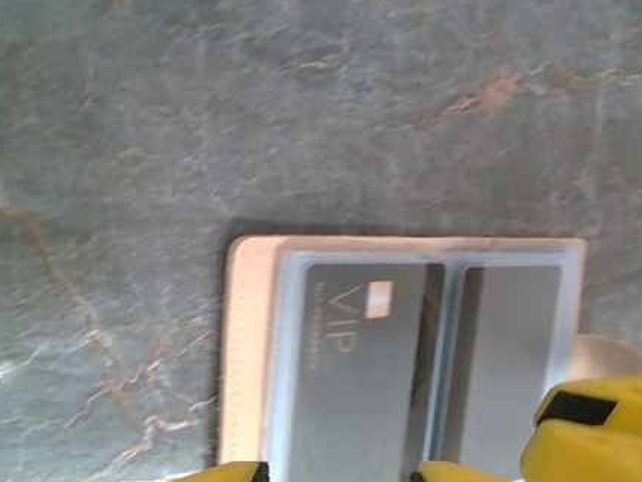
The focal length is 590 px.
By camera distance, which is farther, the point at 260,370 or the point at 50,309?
the point at 260,370

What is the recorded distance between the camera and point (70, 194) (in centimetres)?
13.3

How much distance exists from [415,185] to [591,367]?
13.0 centimetres

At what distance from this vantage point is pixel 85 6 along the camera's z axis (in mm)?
130

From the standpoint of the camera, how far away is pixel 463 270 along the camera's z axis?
0.195 meters

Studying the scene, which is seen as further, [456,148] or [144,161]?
[456,148]

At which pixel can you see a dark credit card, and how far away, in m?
(354,390), 0.175 m

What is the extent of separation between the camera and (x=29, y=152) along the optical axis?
12.7cm

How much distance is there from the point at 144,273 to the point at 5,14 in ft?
0.204

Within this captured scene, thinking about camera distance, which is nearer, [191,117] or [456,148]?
[191,117]

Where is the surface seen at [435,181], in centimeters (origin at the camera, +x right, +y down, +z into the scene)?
(3.7, -1.9, 19.2)

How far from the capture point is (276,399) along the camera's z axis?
0.161 metres

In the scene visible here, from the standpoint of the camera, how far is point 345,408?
0.174 metres

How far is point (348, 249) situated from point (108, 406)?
0.077 metres

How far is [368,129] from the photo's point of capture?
0.573ft

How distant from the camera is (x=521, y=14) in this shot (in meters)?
0.203

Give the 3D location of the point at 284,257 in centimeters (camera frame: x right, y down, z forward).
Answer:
(-1.0, 0.5, 16.0)

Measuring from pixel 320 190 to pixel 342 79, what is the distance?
0.032 m
